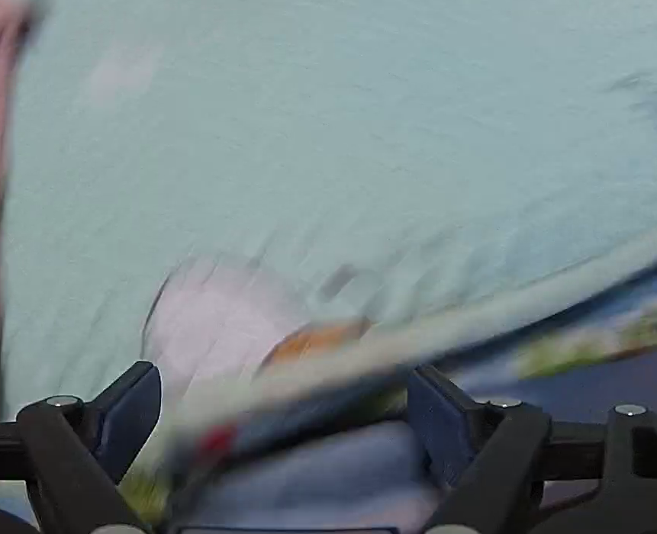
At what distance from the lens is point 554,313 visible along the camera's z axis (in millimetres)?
191

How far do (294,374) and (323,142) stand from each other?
11.2cm

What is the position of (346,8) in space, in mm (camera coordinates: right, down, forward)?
(12, -157, 322)

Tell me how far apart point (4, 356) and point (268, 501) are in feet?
0.375

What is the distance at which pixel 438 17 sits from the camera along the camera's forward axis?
306 mm

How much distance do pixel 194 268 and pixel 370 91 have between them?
0.409 feet

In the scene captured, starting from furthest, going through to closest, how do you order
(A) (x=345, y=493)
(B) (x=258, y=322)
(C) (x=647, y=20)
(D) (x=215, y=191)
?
(C) (x=647, y=20)
(D) (x=215, y=191)
(B) (x=258, y=322)
(A) (x=345, y=493)

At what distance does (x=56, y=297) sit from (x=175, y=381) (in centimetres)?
6.7

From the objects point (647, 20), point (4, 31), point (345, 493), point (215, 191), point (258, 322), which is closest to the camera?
point (345, 493)

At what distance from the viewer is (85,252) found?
0.219 metres

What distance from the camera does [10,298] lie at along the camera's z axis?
208 mm

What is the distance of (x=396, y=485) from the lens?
0.552 ft

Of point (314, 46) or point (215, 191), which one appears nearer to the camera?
point (215, 191)

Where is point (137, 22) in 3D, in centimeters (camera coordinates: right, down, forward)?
(-12.8, -16.6, 34.6)

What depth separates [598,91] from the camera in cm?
25.4

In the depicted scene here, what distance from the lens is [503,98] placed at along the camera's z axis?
0.835 ft

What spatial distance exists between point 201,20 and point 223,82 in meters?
0.082

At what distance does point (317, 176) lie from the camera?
0.233m

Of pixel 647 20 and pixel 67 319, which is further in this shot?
pixel 647 20

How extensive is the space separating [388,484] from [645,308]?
115mm

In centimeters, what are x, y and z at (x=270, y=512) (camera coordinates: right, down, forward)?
(-1.7, 7.6, 16.5)

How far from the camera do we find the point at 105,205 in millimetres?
235

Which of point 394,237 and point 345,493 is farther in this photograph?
point 394,237
